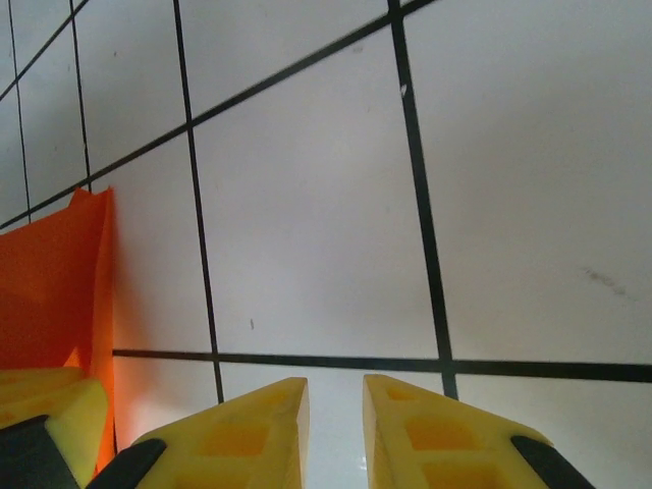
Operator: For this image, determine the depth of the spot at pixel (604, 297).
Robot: 3.5 inches
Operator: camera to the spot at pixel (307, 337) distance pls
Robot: 5.5 inches
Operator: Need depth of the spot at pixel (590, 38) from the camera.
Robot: 3.5 inches
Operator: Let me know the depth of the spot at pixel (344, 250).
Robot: 5.0 inches
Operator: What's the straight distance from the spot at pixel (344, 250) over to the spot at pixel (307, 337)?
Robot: 1.4 inches
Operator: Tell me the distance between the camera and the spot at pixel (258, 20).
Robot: 5.8 inches
